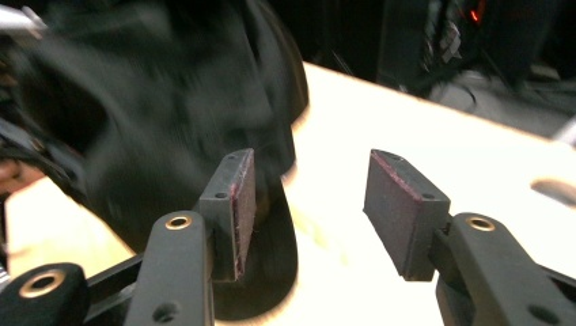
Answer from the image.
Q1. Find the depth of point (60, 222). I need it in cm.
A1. Around 40.5 centimeters.

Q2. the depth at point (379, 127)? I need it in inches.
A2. The depth is 18.6 inches.

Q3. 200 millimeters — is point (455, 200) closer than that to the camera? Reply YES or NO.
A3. NO

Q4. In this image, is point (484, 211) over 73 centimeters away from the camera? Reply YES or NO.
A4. NO

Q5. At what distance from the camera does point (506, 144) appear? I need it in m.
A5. I'd estimate 0.404 meters.

